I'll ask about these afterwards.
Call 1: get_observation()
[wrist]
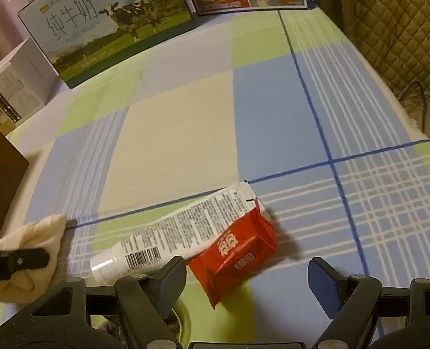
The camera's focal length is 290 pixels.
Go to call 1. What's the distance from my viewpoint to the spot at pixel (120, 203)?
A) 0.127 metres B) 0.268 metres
B
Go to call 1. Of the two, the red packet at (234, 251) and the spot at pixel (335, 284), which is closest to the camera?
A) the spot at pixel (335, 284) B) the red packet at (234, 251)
A
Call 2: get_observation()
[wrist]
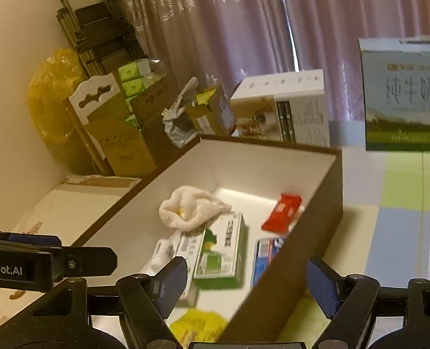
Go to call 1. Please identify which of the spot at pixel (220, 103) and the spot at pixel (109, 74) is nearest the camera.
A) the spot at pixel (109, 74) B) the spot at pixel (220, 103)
B
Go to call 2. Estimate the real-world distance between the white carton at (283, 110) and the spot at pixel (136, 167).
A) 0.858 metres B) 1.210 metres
A
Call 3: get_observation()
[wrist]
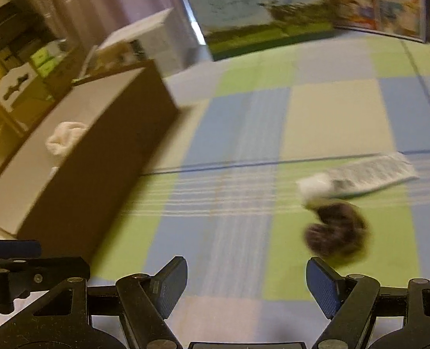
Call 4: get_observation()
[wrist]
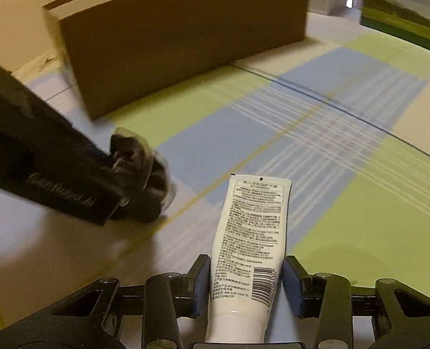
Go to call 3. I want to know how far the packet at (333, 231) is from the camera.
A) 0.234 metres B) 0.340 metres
A
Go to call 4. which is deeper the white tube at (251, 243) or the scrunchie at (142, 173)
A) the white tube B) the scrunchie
B
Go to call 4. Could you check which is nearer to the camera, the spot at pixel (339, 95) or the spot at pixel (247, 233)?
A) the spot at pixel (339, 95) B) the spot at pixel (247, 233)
B
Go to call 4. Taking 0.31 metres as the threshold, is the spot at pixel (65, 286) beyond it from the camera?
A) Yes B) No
B
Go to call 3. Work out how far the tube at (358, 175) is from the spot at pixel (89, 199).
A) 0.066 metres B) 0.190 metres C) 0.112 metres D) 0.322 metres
D
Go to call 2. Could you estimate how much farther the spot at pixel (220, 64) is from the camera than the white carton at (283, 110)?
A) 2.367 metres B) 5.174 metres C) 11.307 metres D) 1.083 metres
D
